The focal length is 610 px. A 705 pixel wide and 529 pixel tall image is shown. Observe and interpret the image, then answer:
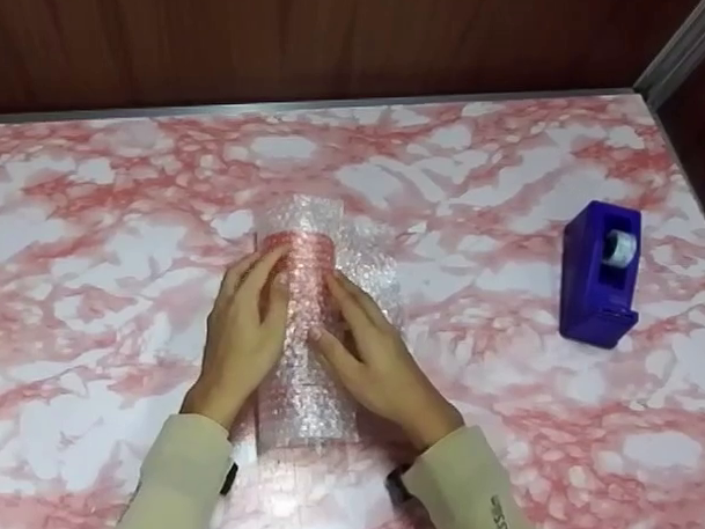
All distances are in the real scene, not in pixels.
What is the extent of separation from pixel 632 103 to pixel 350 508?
2.253ft

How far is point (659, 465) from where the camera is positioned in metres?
0.686

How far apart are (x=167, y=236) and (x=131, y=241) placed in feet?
0.140

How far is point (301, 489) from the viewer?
0.612m

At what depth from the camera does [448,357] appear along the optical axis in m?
0.699

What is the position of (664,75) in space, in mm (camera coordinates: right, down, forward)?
(444, -273, 922)

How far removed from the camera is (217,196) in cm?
73.8

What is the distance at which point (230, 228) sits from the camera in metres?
0.719

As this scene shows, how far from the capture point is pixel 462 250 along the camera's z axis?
2.498 ft

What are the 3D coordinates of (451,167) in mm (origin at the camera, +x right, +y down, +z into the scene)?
(128, -128, 815)

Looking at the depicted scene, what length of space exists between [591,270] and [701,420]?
0.195 m

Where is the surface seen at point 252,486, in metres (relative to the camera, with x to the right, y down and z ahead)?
(-0.100, 0.217, 0.605)

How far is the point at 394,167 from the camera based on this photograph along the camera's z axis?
0.801m

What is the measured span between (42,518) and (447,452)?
379mm

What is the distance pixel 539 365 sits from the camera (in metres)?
0.710

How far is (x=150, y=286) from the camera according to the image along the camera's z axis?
0.671 m
